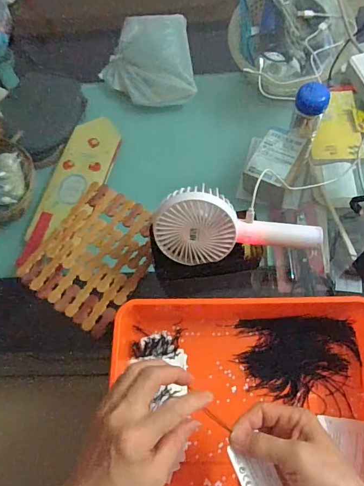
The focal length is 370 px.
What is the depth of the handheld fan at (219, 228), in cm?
45.8
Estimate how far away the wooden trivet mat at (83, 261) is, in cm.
54.7
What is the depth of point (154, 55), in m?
0.821
